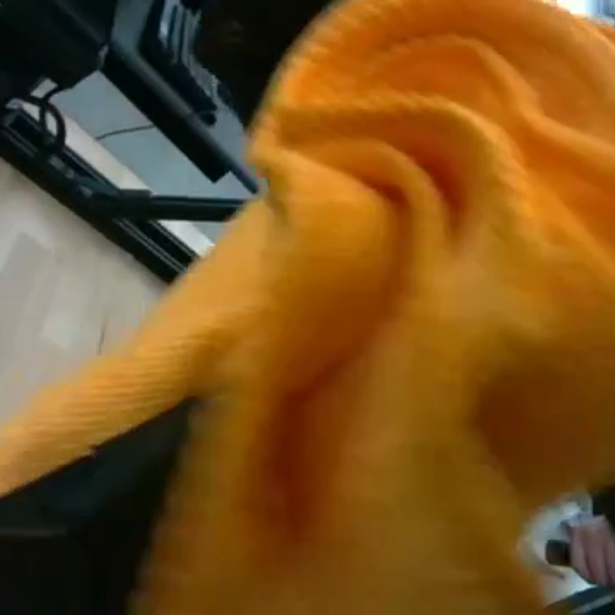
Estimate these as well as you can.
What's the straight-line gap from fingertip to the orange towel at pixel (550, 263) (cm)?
~4.8 cm

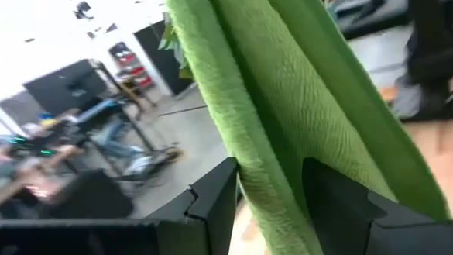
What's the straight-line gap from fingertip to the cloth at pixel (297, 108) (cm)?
~2.8 cm

